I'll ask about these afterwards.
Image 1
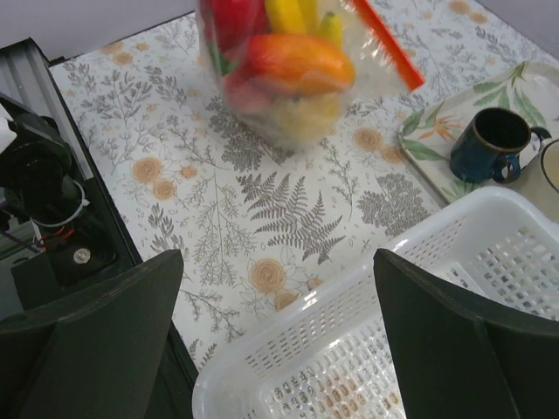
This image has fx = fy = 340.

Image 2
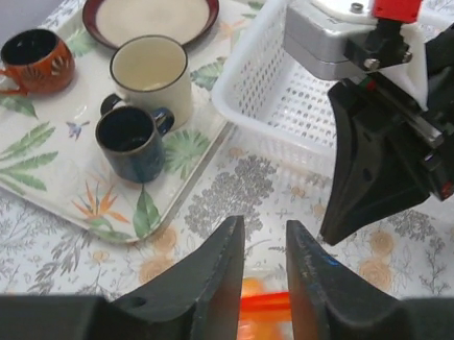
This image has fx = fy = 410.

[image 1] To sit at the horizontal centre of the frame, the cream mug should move left.
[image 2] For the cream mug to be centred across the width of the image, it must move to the right.
